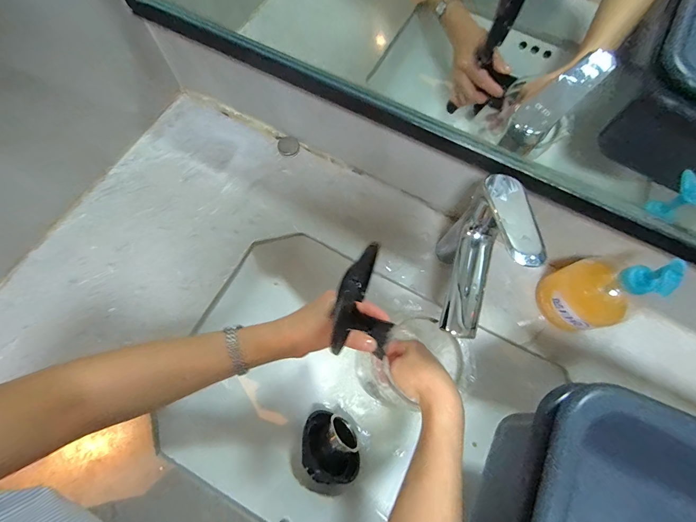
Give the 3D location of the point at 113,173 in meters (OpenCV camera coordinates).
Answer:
(-0.373, -0.140, 0.508)

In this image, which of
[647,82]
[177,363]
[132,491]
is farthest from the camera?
[647,82]

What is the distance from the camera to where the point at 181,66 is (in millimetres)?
502

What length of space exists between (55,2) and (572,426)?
2.451 feet

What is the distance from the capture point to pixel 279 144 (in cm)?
52.3

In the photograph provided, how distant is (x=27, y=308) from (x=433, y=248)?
575 millimetres

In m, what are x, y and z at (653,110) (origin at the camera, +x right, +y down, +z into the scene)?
(0.442, -0.218, 0.462)

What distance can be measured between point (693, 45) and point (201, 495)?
3.423ft

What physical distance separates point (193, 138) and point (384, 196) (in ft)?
1.10

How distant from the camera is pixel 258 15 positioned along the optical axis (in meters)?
0.62

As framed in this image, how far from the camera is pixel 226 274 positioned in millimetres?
456

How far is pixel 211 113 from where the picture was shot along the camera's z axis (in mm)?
547

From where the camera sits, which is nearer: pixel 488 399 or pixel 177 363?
pixel 177 363

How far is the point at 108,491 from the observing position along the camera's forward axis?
14.42 inches

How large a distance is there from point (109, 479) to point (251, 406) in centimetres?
18.8

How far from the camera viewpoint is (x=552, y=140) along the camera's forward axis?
1.731 ft

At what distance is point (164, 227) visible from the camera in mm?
485

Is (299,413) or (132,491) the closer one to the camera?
(132,491)

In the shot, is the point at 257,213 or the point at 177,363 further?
the point at 257,213

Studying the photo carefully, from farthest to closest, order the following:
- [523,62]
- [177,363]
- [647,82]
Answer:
[523,62] → [647,82] → [177,363]

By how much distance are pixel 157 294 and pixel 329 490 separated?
37.6 centimetres

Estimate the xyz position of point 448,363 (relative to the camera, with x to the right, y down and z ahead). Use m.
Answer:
(0.142, 0.145, 0.450)

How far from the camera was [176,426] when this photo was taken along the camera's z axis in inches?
17.75
